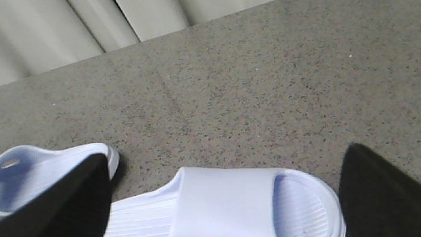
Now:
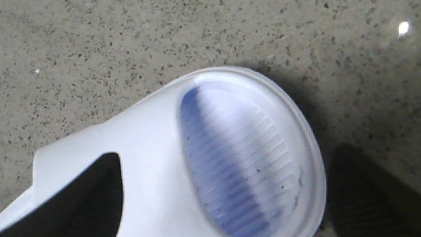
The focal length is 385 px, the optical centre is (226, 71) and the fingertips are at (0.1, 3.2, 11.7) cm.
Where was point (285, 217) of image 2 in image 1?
out of view
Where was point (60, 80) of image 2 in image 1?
[185, 144]
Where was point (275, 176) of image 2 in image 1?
[314, 236]
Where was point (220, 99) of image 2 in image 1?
[295, 187]
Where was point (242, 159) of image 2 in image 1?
[297, 223]
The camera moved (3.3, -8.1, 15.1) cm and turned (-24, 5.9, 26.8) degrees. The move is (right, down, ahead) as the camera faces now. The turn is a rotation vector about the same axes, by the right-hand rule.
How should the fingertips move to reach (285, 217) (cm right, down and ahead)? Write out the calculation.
In image 1: out of view, so can't triangulate
Depth by eye ~ 15.3 cm
Right of the camera = (x - centre x) * depth / focal length = (285 - 226) * 15.3 / 385 = 2.3 cm
Down from the camera = (y - centre y) * depth / focal length = (217 - 71) * 15.3 / 385 = 5.8 cm
Offset = (right, down, depth) - fingertips = (2.3, 5.8, 15.3) - (0.1, 3.2, 11.7) = (2.2, 2.6, 3.6) cm
Between the fingers? no
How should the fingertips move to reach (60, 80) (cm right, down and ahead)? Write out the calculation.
In image 1: (185, 144)
Lens distortion: small
Without the rotation = (185, 144) rotated by (24, -5.9, -26.8) degrees = (146, 6)
Disparity in x = 146 - 60 = 86 px
Pixels from centre = 146 - 226 = -80 px
Depth = (focal length * move right - pixels from centre * move ahead) / disparity = (385 * 3.3 - (-80) * 15.1) / 86 = (1270.5 - (-1208)) / 86 = 2478.5 / 86 = 28.8 cm
Right of the camera = (x - centre x) * depth / focal length = (60 - 226) * 28.8 / 385 = -12.4 cm
Down from the camera = (y - centre y) * depth / focal length = (80 - 71) * 28.8 / 385 = 0.7 cm
Offset = (right, down, depth) - fingertips = (-12.4, 0.7, 28.8) - (0.1, 3.2, 11.7) = (-12.5, -2.5, 17.1) cm
Between the fingers? no
